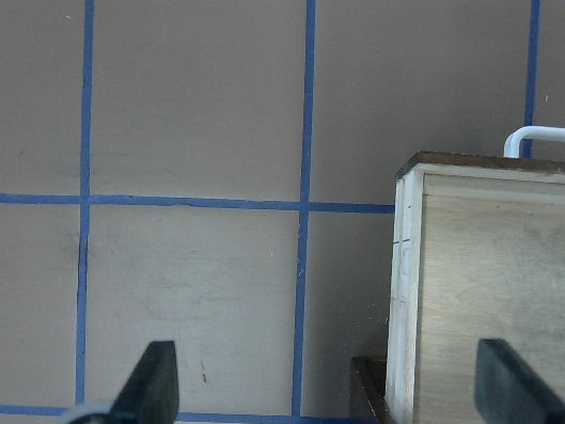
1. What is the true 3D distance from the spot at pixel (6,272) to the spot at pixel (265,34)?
Looks like 15.1 in.
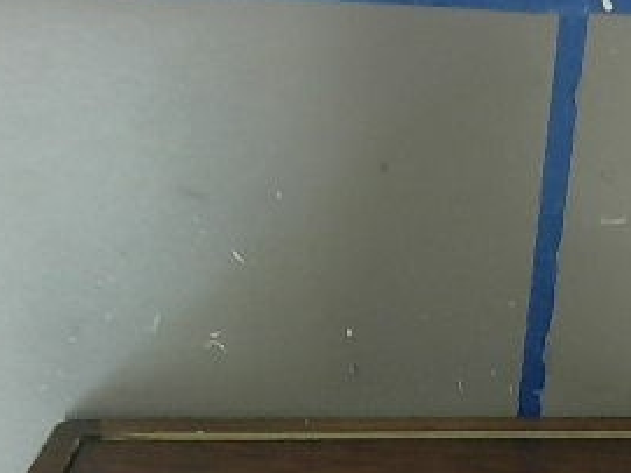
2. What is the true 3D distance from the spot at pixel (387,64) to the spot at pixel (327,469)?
Looks like 5.7 in.
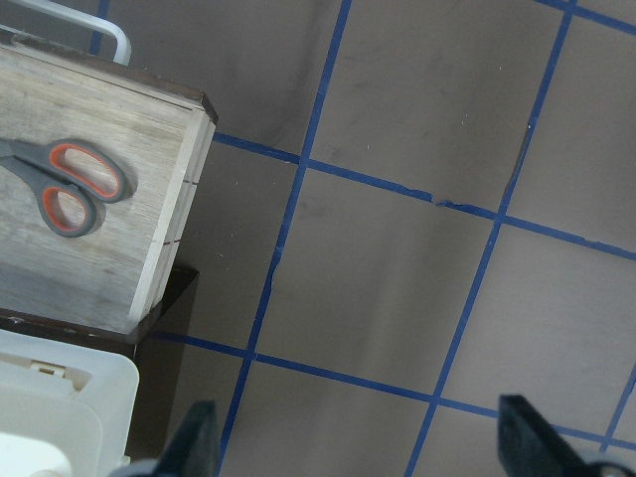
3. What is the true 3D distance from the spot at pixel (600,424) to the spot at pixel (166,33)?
Looks like 27.9 in.
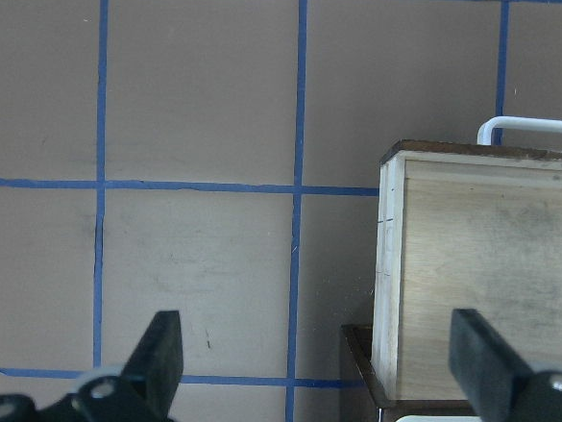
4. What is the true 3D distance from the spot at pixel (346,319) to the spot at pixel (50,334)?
Looks like 14.3 in.
